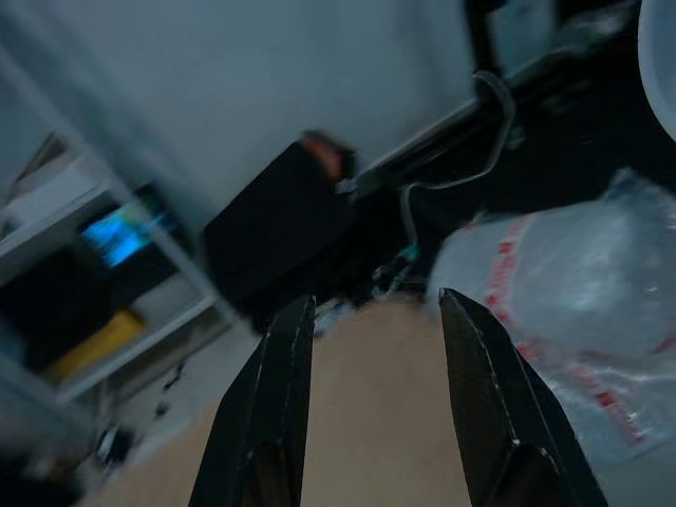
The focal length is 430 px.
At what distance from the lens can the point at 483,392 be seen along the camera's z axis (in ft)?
0.256

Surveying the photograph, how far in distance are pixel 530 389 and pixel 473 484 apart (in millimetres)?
23

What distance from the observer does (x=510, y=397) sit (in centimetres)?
7.1

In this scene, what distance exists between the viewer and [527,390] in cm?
7.3

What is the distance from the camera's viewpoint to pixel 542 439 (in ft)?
0.213

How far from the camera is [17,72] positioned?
3.014ft

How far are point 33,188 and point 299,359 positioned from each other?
1.088m

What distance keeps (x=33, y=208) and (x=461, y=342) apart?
1106 mm

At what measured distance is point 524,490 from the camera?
0.070 meters

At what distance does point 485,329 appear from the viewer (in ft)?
0.284

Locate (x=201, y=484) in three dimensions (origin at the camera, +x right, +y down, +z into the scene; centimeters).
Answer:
(-2.1, 3.4, 6.4)

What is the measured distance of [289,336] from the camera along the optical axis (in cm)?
8.5

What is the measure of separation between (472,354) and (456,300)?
0.018 meters

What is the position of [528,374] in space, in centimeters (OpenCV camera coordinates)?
(3.3, 2.1, 7.6)

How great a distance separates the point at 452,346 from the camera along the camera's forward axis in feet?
0.323

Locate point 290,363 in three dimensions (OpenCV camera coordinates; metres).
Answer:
(-0.009, 0.020, 0.078)
